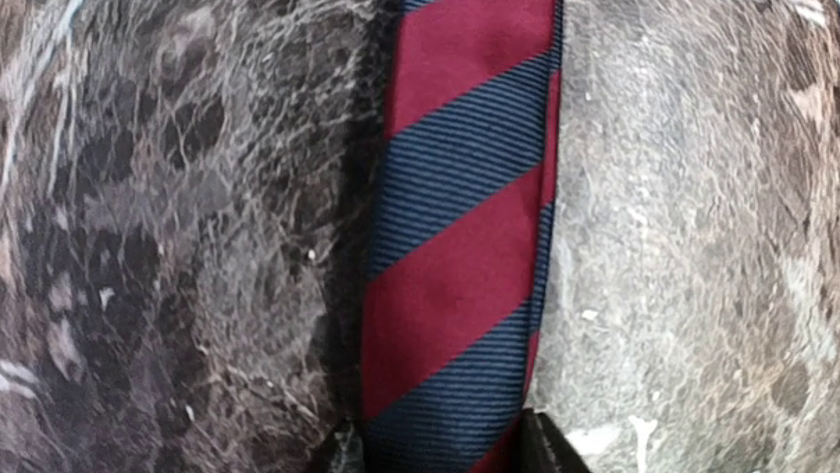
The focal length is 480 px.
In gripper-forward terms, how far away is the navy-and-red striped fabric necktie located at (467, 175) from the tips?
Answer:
23 millimeters from the fingertips.
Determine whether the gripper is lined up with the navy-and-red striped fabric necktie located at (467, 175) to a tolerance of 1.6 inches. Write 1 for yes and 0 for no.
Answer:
0
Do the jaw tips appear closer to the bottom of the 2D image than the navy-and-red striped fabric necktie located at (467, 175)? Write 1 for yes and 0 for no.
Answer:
1.
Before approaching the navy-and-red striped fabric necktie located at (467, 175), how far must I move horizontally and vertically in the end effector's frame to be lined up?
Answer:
It's 4 millimeters to the right and 51 millimeters up.
